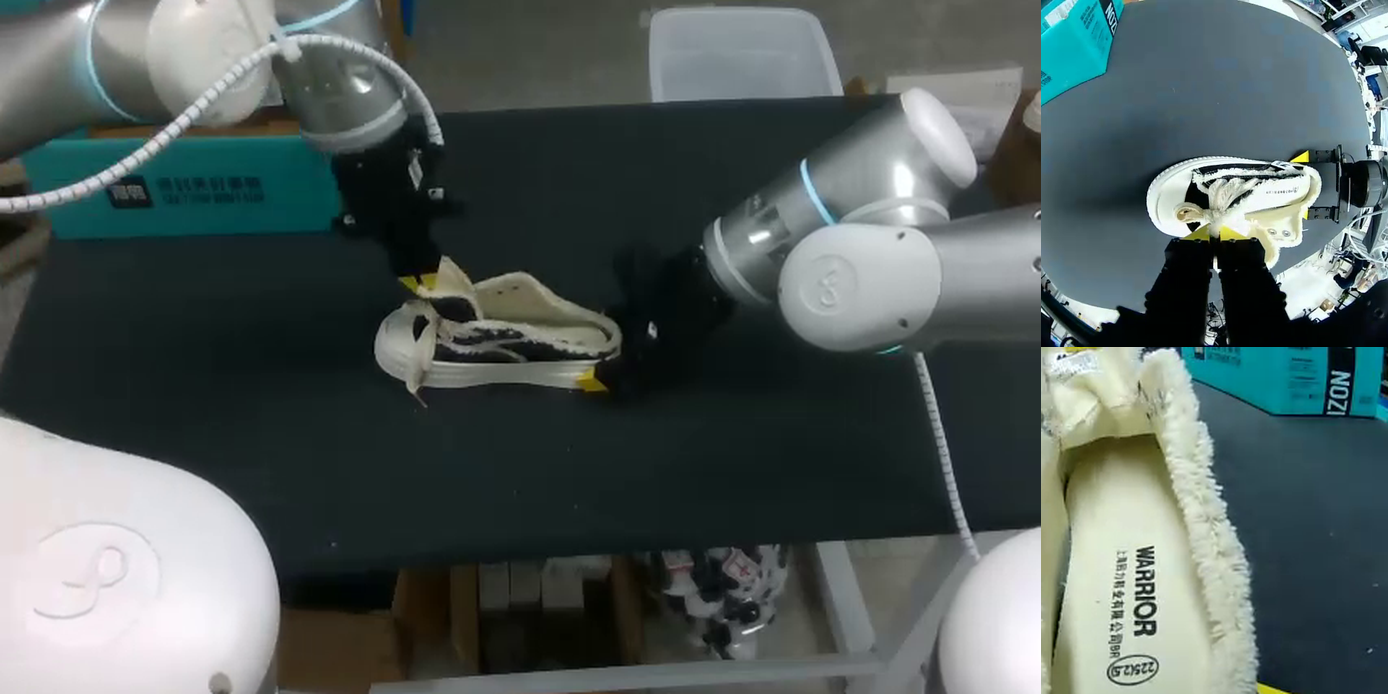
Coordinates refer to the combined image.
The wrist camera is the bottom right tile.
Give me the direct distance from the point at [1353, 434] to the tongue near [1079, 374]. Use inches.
13.4 in
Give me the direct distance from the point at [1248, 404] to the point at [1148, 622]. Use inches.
15.7 in
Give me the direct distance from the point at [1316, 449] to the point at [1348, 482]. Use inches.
2.6 in
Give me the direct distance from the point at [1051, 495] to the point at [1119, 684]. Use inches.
3.2 in
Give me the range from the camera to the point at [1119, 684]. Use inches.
2.9 in
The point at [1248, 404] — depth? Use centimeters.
42.5 cm
